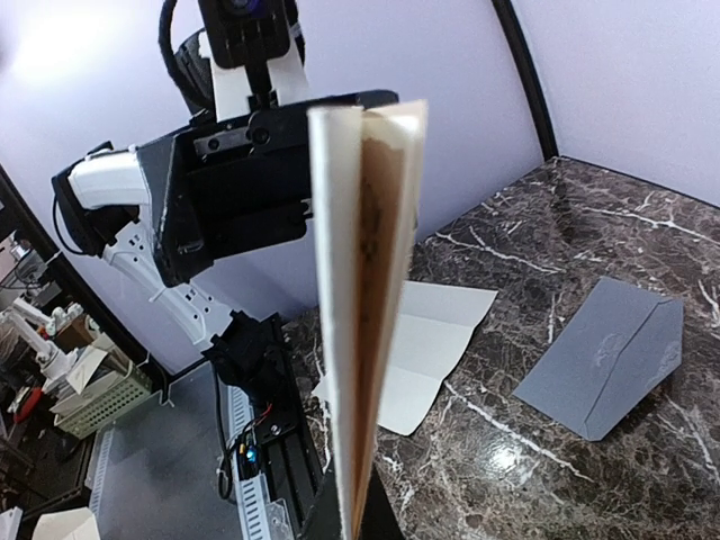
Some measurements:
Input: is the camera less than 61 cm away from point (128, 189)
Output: yes
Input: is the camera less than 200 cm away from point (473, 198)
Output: yes
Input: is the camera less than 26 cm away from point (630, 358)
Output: no
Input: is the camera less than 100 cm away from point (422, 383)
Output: yes
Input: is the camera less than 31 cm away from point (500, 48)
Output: no
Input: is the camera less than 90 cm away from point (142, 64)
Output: yes
